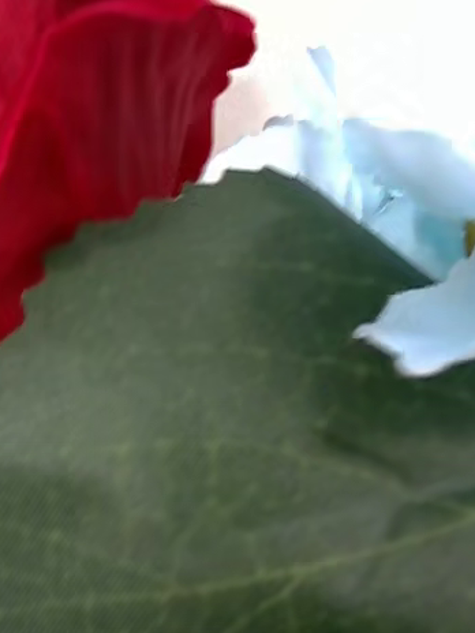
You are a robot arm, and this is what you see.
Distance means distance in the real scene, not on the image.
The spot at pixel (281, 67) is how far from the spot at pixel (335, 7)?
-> 1.9 cm
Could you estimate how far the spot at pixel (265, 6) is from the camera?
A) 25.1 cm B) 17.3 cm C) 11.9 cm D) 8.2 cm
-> C) 11.9 cm
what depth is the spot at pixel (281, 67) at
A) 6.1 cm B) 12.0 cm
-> B) 12.0 cm
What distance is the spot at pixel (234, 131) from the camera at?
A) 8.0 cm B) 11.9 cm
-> B) 11.9 cm
